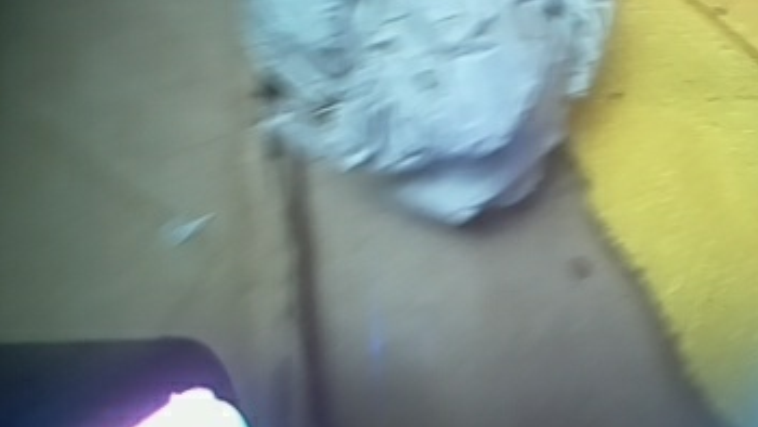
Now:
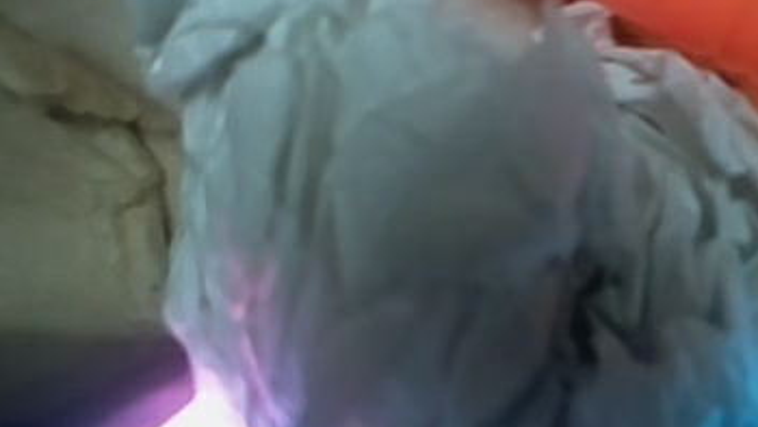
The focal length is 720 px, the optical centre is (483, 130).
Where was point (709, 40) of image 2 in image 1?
out of view
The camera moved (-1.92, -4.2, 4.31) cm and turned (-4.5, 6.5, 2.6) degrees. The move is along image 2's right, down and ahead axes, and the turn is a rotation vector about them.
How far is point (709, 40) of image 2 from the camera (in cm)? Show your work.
In image 1: out of view, so can't triangulate
Depth ≈ 6.2 cm
